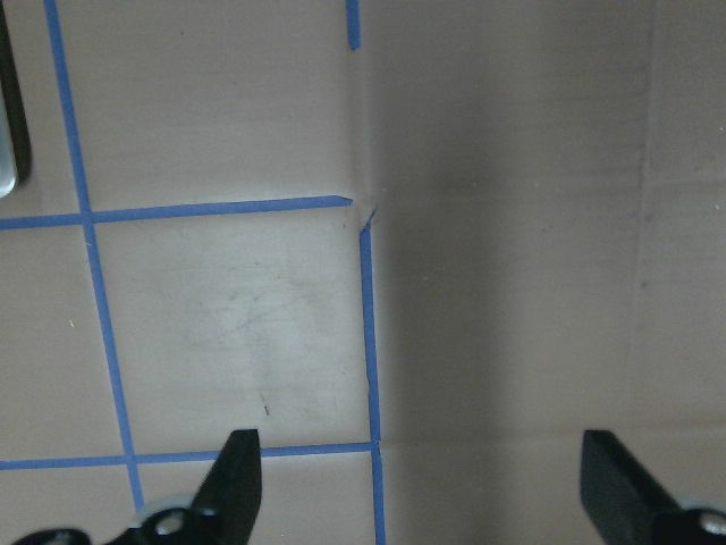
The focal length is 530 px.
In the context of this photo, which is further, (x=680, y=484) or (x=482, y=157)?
(x=680, y=484)

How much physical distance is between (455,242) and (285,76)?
197mm

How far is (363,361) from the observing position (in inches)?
19.02

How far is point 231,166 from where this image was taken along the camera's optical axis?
0.443 meters

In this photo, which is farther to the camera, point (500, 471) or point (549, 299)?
point (500, 471)

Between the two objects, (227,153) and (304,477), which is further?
(304,477)

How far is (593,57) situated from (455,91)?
0.113m

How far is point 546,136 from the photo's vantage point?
437 millimetres

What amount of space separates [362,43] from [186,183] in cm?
18.6

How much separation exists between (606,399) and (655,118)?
0.826 ft

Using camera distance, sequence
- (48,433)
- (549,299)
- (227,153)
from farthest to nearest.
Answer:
(48,433) > (549,299) > (227,153)

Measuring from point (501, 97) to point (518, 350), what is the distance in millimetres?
222

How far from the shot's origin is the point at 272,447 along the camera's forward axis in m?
0.504

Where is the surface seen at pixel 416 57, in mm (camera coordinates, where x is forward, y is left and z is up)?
(423, -41, 175)

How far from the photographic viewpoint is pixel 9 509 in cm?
51.9

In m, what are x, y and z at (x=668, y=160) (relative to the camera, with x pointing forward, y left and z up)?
(0.442, -0.255, 0.096)

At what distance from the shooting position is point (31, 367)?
0.485m

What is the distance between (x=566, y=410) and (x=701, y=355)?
132 mm

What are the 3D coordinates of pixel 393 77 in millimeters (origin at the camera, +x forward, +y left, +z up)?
(426, -22, 159)

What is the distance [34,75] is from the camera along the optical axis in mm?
427

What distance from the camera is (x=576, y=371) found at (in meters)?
0.484

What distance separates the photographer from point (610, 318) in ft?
1.550

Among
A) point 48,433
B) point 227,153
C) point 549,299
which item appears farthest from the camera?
point 48,433
